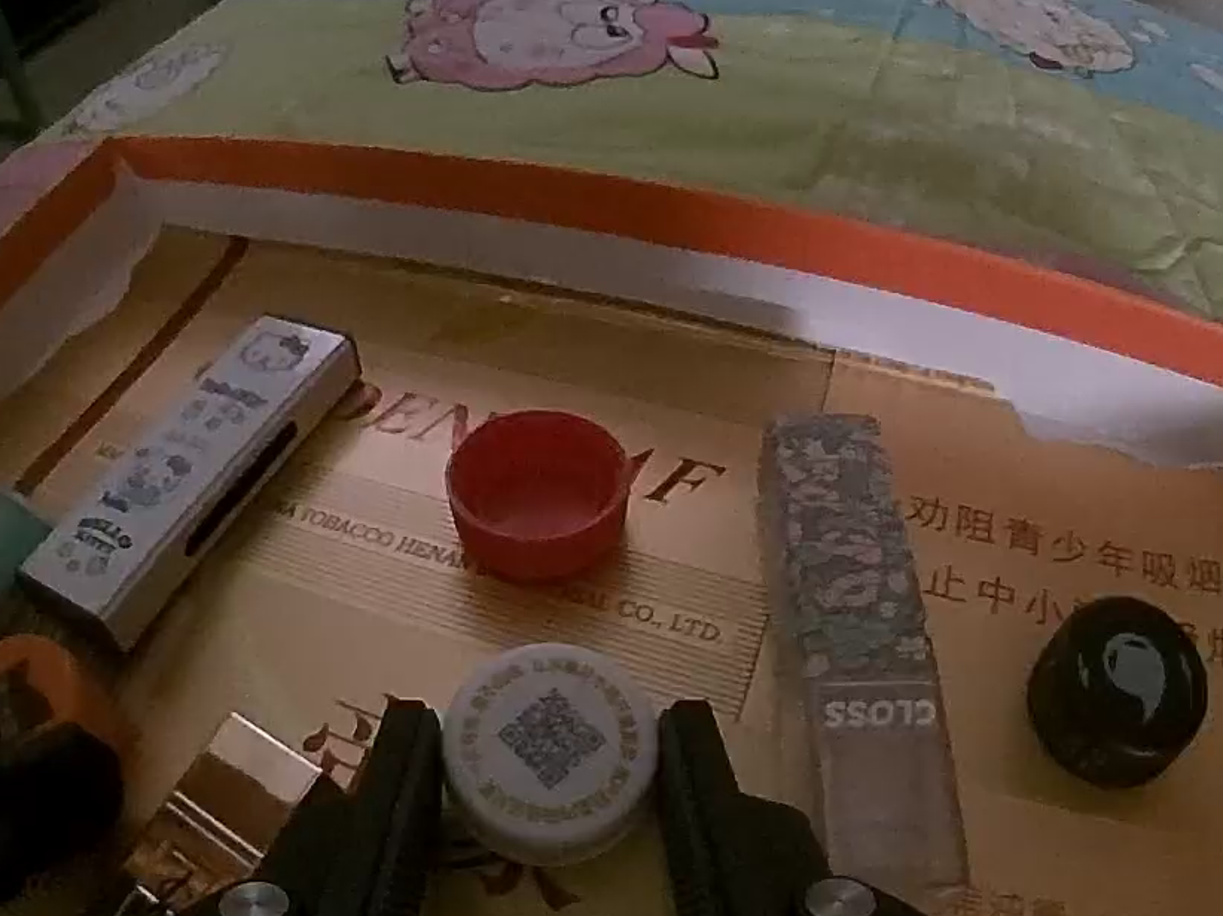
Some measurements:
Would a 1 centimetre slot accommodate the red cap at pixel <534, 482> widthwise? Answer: no
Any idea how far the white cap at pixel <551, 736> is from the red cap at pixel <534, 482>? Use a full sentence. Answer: A string stretched from the white cap at pixel <551, 736> to the red cap at pixel <534, 482> would measure 5.0 centimetres.
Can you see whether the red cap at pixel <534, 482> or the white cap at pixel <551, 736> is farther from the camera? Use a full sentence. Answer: Out of the red cap at pixel <534, 482> and the white cap at pixel <551, 736>, the one further from the camera is the red cap.
